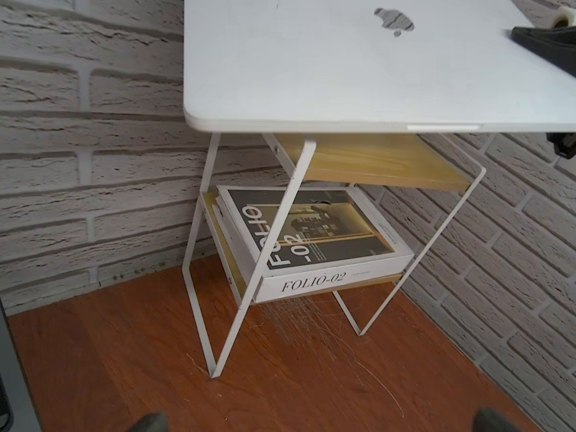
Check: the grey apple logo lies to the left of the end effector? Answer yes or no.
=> No.
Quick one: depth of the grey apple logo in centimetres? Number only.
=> 24.4
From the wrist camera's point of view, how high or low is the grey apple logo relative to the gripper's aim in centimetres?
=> up: 11.8
